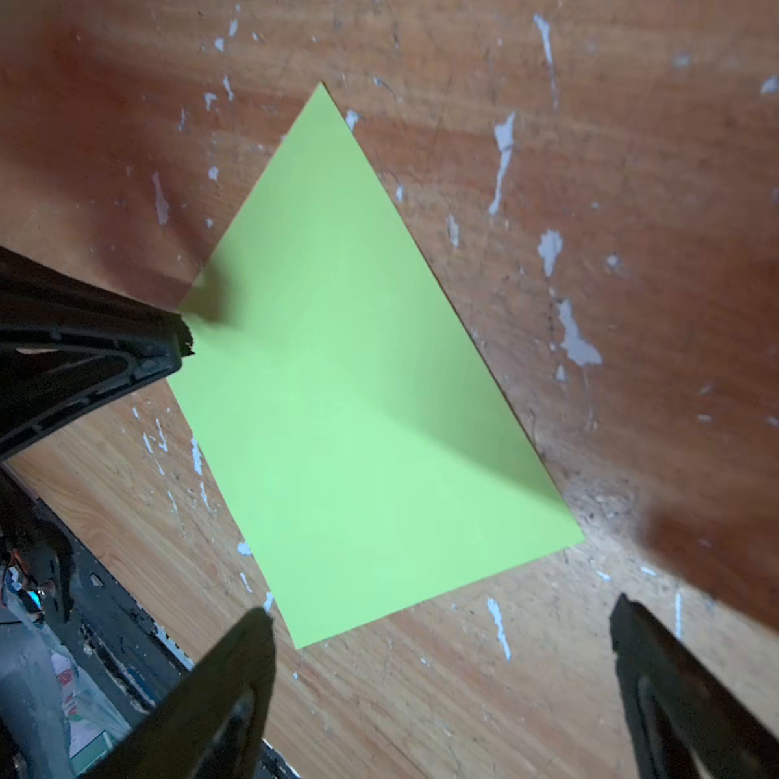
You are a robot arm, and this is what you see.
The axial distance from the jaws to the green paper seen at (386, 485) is 2 inches.
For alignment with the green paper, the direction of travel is left.
